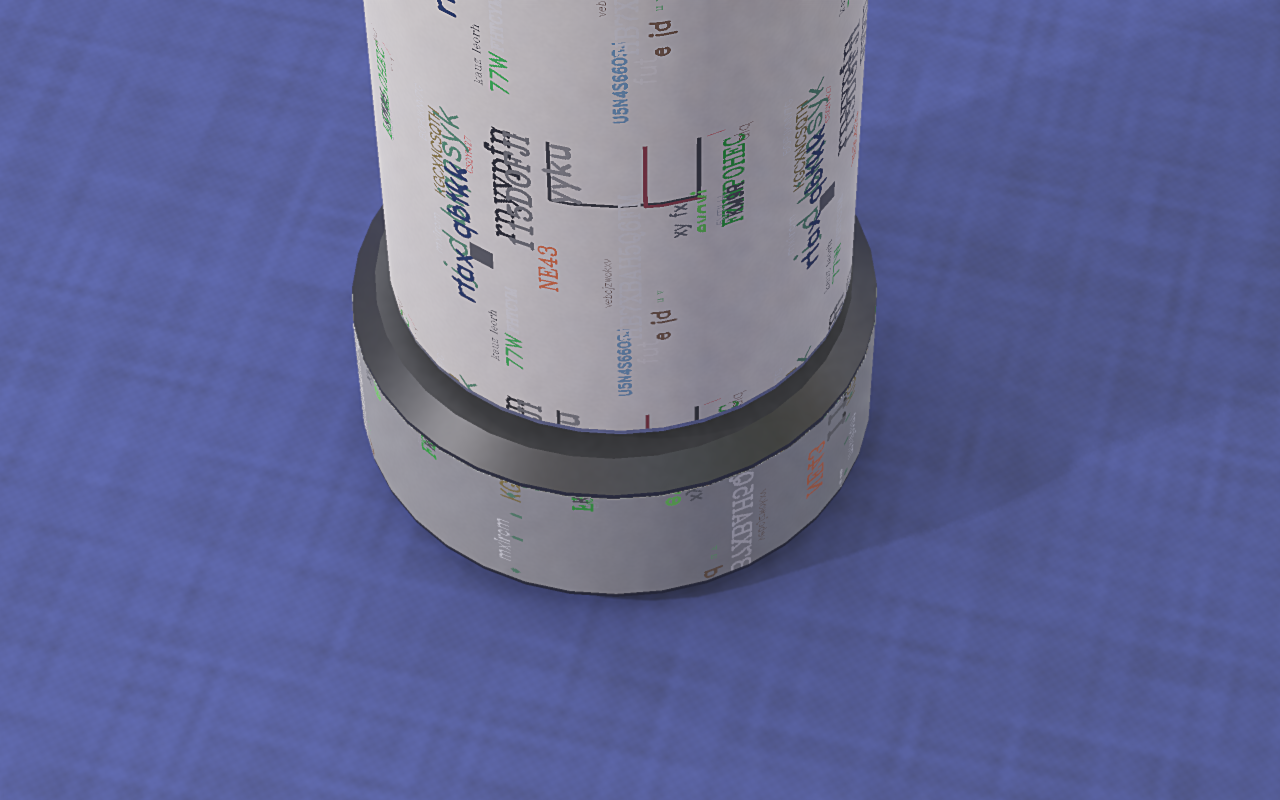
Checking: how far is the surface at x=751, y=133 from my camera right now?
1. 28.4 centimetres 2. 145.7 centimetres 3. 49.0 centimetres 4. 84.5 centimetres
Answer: 3
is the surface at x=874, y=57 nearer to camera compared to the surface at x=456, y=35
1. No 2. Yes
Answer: 1
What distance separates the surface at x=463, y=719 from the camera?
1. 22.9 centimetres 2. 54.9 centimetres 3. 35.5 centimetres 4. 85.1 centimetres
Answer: 2
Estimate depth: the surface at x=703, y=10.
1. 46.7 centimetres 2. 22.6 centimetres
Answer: 1
